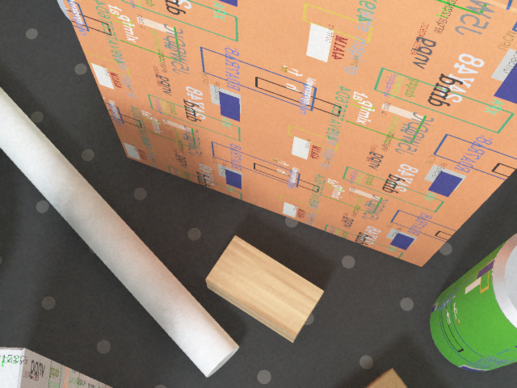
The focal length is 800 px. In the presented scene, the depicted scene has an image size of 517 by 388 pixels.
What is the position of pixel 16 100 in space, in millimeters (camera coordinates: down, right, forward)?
(-60, -156, 512)

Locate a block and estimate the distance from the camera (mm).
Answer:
[263, 288], 451 mm

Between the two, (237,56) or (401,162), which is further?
(401,162)

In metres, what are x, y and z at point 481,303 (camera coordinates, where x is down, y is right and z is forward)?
(0.051, 0.103, 0.367)

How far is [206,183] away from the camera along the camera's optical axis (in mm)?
488

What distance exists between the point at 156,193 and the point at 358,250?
0.425 feet

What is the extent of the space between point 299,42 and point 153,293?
0.698 ft

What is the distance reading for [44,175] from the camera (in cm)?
47.1

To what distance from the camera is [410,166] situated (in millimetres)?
349

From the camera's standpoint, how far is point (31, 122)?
0.49 meters

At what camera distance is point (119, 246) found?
0.46m

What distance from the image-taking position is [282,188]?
443 millimetres

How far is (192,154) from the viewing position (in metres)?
0.45

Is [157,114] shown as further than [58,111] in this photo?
No

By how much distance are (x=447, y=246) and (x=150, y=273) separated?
181 mm

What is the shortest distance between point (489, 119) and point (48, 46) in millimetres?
334

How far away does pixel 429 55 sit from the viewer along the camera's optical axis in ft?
0.85

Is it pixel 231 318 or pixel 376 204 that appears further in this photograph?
pixel 231 318
